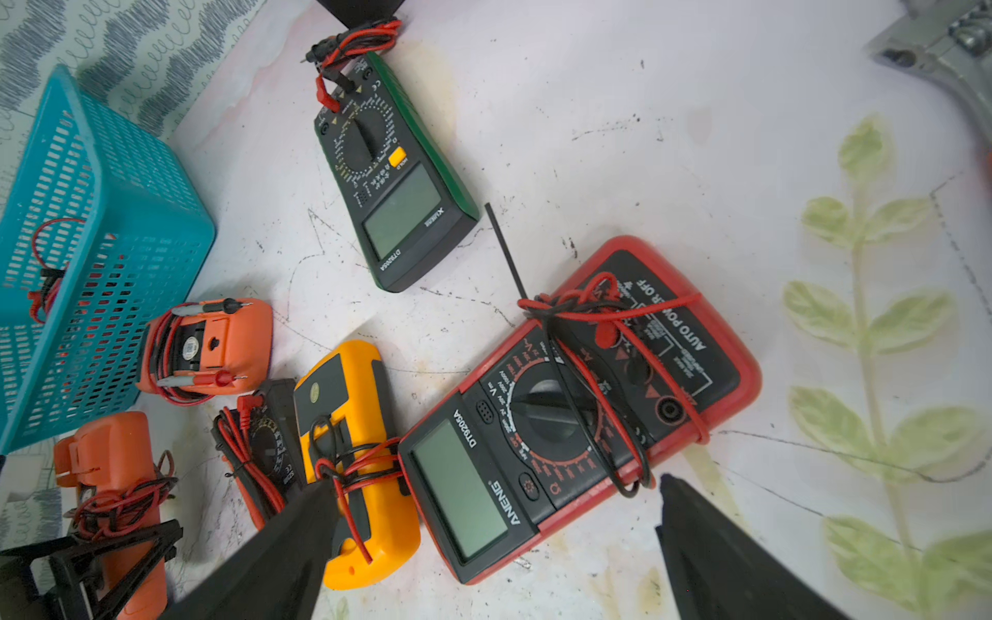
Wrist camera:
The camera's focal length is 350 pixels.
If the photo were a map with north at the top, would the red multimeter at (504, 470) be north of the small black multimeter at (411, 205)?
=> no
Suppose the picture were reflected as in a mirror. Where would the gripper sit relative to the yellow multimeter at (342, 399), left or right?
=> left
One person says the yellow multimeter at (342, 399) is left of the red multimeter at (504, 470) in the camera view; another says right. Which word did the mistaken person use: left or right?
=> right
